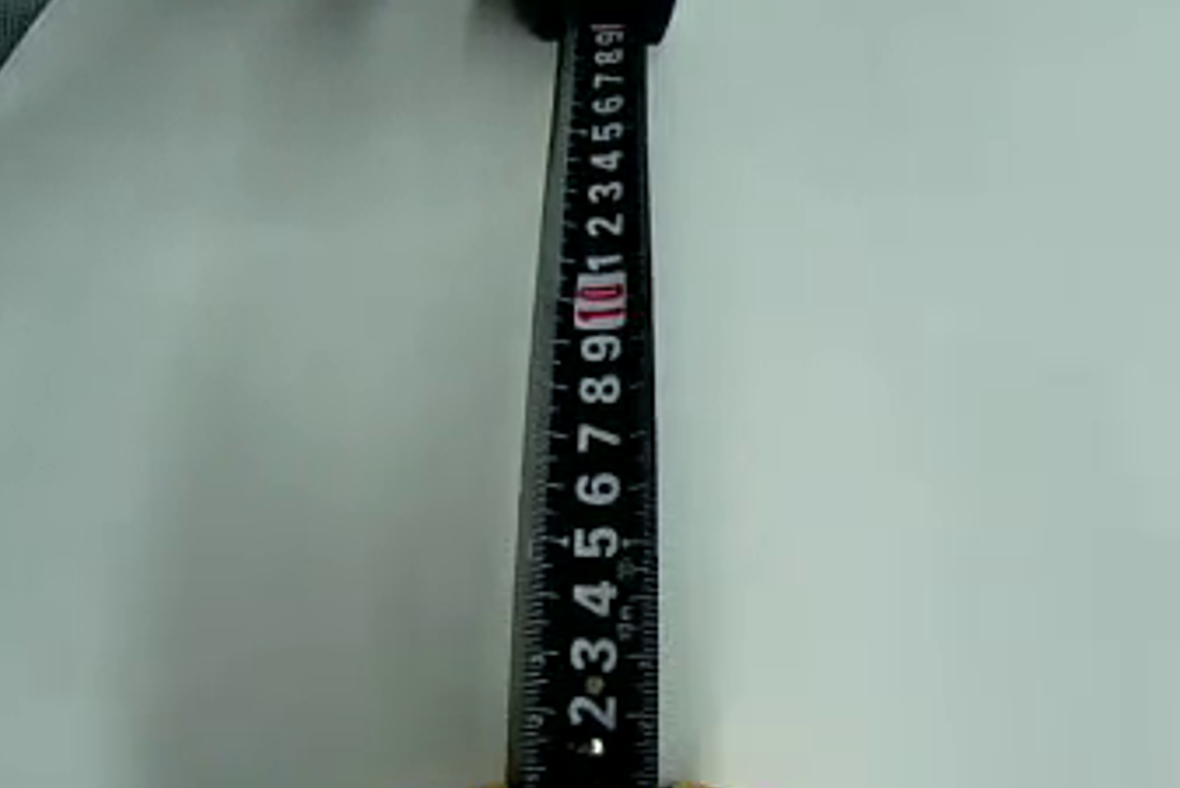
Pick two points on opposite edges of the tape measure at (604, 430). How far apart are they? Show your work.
True size ≈ 2.2 cm
Opposite edges: (530, 430), (653, 430)
Size in pixels = 653 − 530 = 123 px
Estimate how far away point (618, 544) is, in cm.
12.7
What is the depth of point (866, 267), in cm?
17.0
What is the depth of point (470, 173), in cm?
17.9
